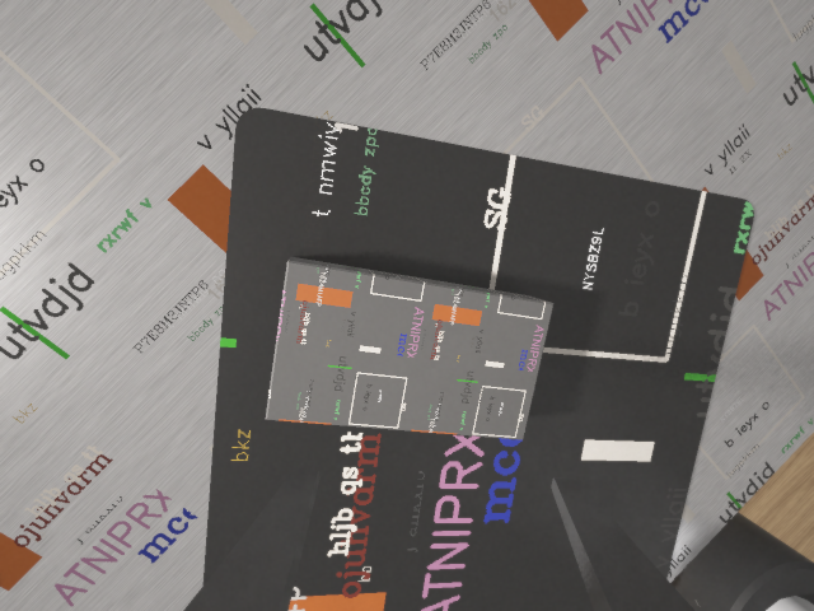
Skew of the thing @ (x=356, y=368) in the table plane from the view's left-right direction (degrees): 10
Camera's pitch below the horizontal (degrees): 75
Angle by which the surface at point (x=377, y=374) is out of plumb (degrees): 90
